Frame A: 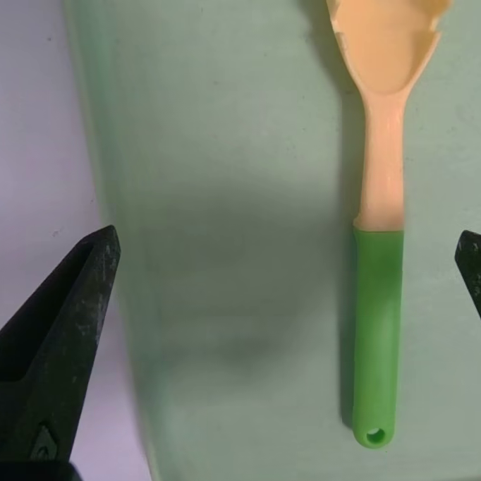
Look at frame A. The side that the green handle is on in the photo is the right.
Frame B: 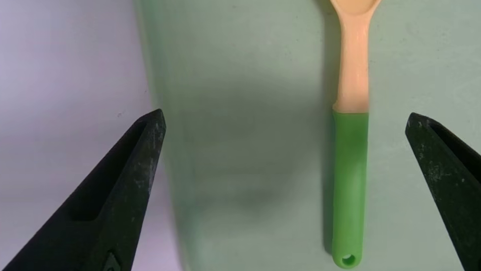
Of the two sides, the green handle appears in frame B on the right.
